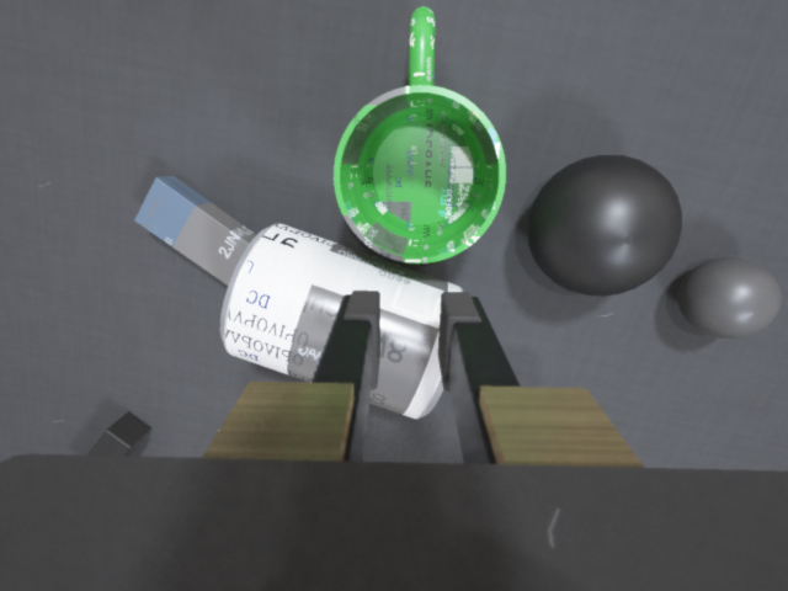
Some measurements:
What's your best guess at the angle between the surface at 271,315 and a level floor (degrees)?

9°

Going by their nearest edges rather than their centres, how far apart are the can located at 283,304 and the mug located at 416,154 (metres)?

0.011 metres

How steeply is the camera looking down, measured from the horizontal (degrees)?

71°

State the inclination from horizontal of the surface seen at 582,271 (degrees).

39°

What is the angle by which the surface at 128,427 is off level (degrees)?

90°

